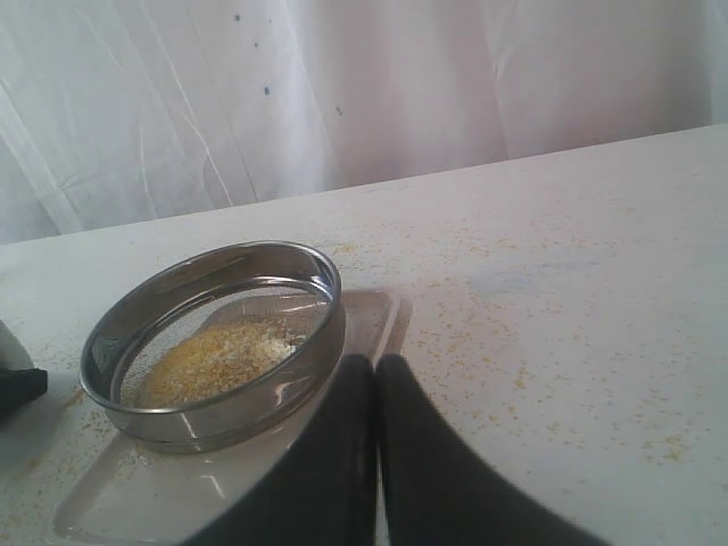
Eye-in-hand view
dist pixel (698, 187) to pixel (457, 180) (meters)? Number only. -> 0.264
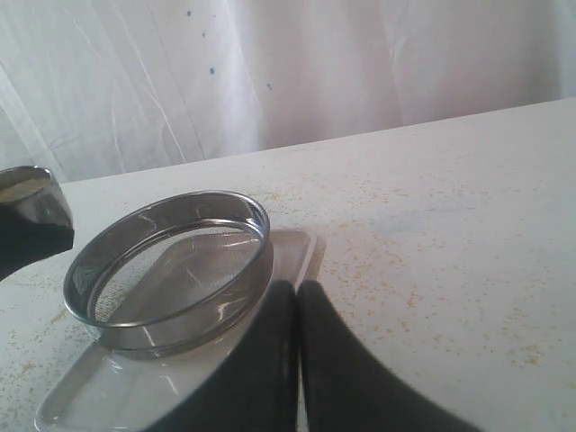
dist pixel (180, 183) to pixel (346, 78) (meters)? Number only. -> 0.344
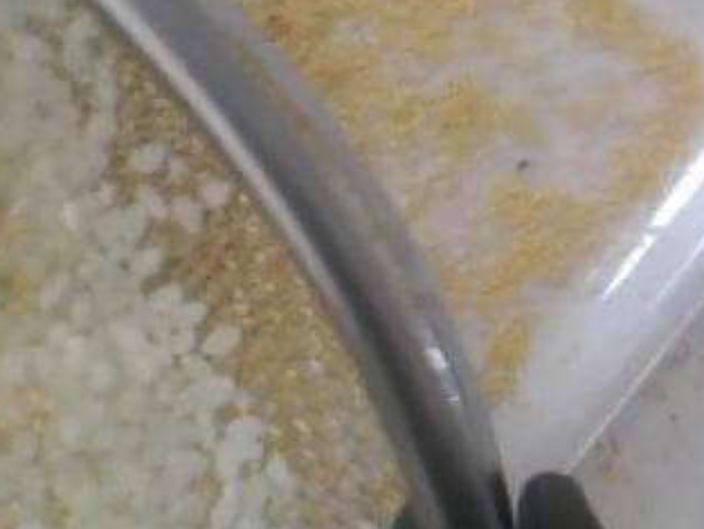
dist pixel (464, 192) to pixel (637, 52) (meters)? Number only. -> 0.038
